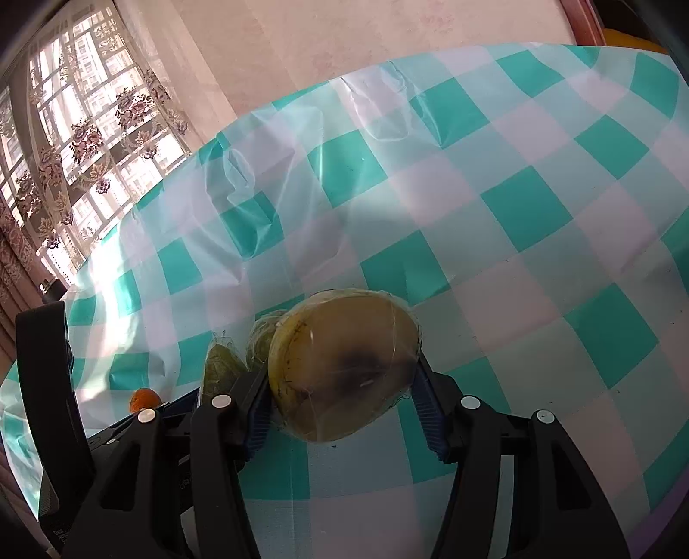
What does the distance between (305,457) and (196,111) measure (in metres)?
1.006

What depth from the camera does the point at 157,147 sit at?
747mm

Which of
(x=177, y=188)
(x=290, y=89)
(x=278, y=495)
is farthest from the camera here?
(x=290, y=89)

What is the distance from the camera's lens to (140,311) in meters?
0.269

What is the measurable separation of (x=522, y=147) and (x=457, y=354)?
0.579ft

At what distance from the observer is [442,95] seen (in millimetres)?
183

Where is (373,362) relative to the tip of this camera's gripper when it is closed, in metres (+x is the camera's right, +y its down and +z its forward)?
(0.009, -0.009, -0.038)

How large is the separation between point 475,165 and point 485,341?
14.2cm

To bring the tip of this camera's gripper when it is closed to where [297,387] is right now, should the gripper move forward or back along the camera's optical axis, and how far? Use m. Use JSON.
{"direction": "back", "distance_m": 0.046}

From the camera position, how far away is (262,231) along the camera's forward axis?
0.813 feet

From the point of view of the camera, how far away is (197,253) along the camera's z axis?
25.4 cm

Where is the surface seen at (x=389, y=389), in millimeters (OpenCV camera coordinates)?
(16, 40, 95)

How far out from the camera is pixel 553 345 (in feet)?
0.370

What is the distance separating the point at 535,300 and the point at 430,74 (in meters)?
0.211

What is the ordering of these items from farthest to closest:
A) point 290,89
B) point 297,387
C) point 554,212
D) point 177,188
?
point 290,89, point 177,188, point 554,212, point 297,387

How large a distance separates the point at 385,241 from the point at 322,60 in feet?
2.217

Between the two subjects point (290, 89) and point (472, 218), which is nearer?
point (472, 218)

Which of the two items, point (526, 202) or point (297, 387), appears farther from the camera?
point (526, 202)

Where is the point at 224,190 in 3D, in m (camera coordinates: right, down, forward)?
(-0.119, -0.094, 0.230)

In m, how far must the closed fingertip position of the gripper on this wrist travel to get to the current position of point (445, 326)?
0.067

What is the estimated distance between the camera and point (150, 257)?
25.8cm

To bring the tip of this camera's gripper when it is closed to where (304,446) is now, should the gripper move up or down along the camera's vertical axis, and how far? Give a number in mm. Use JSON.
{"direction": "down", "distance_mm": 59}

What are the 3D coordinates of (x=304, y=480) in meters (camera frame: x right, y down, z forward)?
(-0.024, 0.110, 0.119)

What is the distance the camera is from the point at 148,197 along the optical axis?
229 mm

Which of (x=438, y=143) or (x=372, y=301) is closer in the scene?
(x=372, y=301)

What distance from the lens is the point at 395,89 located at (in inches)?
7.44

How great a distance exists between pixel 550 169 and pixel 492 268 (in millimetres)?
102
